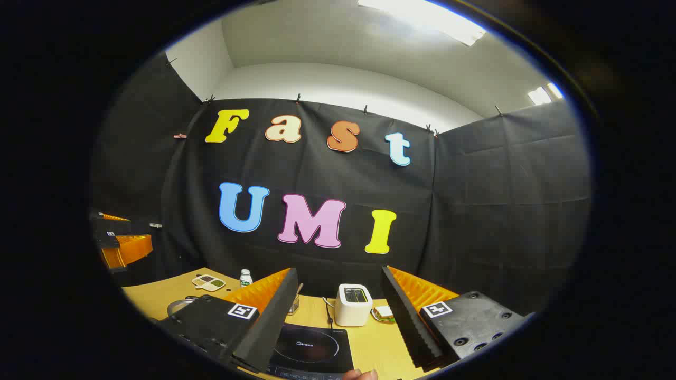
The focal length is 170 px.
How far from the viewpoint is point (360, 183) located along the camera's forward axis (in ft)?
3.472

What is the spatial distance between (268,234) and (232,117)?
0.973 metres

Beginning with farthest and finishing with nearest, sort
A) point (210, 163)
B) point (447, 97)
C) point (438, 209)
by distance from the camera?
point (447, 97) → point (438, 209) → point (210, 163)

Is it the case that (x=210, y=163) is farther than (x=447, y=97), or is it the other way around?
(x=447, y=97)

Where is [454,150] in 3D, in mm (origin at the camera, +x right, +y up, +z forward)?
(819, 352, 973)

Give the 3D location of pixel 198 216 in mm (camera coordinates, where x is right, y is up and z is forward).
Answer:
(-882, -163, 791)

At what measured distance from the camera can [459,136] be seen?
93.5 cm

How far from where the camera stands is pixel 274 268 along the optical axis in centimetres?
90.0

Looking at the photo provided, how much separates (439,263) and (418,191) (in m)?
0.575

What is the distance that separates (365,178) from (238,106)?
44.36 inches

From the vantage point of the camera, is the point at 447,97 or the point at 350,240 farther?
the point at 447,97

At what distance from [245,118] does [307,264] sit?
1187 millimetres

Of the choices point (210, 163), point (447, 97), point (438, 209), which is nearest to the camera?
point (210, 163)

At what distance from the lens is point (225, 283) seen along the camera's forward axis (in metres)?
0.661

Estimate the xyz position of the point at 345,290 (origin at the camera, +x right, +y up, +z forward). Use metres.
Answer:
(0.026, -0.474, 0.631)

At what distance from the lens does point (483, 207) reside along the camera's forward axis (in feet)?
2.240

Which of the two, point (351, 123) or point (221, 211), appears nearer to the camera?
point (221, 211)

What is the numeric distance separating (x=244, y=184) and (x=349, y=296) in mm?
901

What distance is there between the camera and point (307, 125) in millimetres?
1088

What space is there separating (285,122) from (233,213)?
0.776 m

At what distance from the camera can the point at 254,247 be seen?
2.963ft

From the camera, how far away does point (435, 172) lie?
1.122m

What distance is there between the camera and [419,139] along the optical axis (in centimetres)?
119.1
